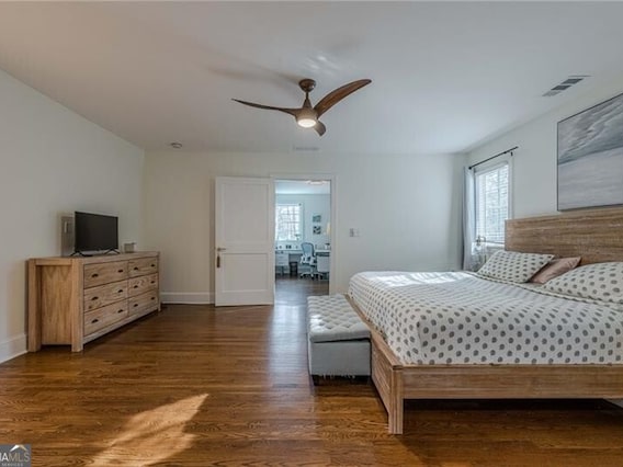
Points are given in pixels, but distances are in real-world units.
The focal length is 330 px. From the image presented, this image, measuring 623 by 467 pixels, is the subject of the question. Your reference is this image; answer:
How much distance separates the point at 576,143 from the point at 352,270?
11.0 ft

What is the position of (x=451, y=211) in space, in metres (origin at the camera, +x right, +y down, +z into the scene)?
(2.36, -0.38, 5.48)

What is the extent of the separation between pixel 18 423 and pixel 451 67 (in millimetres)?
3831

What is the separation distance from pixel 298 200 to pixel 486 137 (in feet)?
20.9

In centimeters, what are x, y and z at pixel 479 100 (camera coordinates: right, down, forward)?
(170, -134, 327)

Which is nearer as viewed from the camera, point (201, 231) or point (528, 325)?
point (528, 325)

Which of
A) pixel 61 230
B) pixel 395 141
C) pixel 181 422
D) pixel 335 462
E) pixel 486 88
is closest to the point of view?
pixel 335 462

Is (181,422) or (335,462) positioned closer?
(335,462)

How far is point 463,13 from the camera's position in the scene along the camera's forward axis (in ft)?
6.46

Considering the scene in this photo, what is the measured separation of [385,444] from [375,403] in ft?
1.34

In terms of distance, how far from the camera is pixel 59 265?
3148 mm

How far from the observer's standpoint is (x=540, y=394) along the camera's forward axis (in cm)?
187

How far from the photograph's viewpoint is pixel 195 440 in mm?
1795

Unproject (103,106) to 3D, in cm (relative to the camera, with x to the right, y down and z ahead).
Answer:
(-225, -137, 353)

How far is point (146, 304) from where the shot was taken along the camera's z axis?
176 inches

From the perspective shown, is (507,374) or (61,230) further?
(61,230)

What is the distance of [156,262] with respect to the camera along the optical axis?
4.80m

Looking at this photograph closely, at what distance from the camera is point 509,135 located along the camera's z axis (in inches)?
166

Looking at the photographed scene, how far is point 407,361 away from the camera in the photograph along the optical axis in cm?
190

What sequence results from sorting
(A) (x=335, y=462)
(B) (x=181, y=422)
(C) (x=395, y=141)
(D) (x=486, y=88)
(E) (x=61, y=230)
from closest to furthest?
(A) (x=335, y=462), (B) (x=181, y=422), (D) (x=486, y=88), (E) (x=61, y=230), (C) (x=395, y=141)

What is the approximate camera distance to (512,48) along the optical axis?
7.67 feet

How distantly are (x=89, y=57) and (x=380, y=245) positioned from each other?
4.40m

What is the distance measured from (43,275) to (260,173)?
3174 mm
